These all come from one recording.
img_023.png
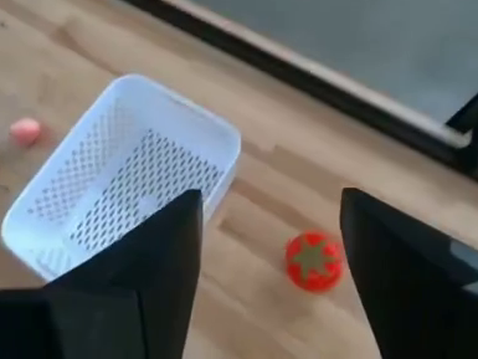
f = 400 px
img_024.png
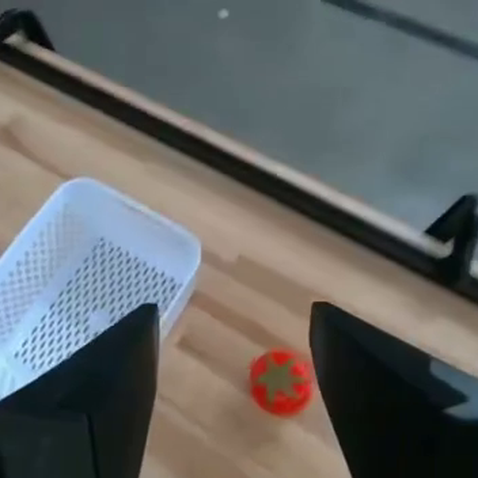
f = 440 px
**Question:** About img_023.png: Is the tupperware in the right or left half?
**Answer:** left

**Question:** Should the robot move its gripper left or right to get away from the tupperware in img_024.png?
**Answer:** right

